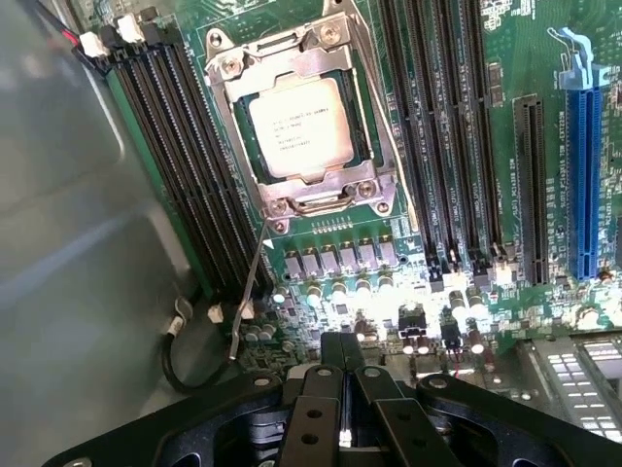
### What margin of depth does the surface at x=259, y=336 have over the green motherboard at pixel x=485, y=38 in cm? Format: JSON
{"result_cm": 8.6}

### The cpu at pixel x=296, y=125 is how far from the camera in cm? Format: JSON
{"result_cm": 17.7}

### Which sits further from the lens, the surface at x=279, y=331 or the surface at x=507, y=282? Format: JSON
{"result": "surface at x=279, y=331"}

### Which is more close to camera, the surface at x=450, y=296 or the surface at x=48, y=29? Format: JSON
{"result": "surface at x=48, y=29"}

